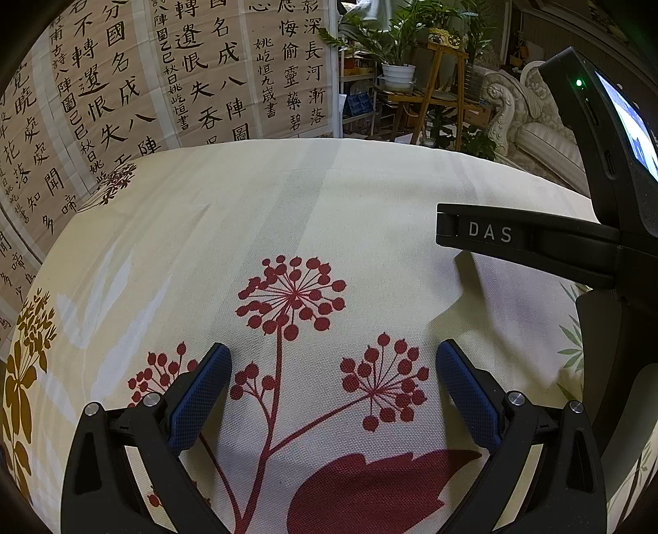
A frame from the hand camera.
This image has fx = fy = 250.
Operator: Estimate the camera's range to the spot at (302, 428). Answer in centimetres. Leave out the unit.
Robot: 9.1
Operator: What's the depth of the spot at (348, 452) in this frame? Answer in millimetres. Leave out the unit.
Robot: 84
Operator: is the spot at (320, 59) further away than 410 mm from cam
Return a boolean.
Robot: True
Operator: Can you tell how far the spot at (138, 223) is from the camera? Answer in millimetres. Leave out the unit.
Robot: 175
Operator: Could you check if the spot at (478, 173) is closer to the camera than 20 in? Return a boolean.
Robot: True
